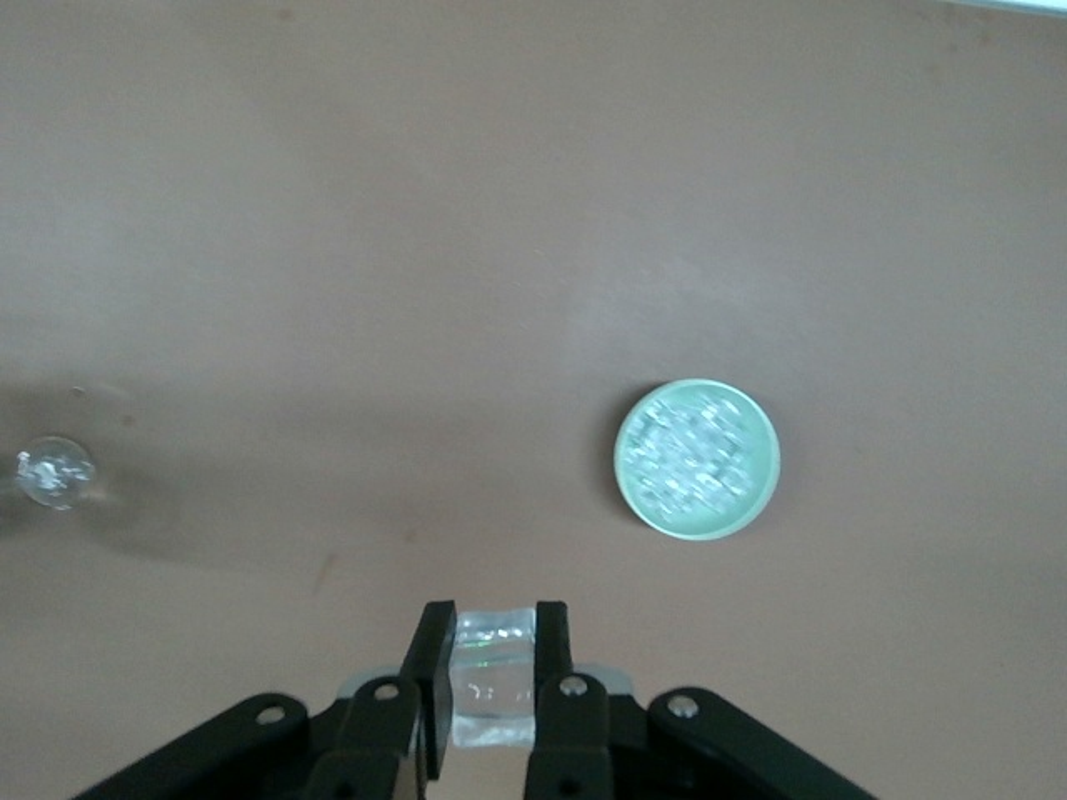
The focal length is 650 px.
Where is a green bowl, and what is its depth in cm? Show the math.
Location: (697, 460)
Endpoints: (614, 460), (779, 460)
Apparent span = 779 - 614 = 165 px
True span ~ 13.9 cm
Distance = focal length * true span / apparent span = 650 * 13.9 / 165 = 54.8 cm
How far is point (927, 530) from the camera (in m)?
0.592
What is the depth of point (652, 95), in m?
0.563
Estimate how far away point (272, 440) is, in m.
0.592
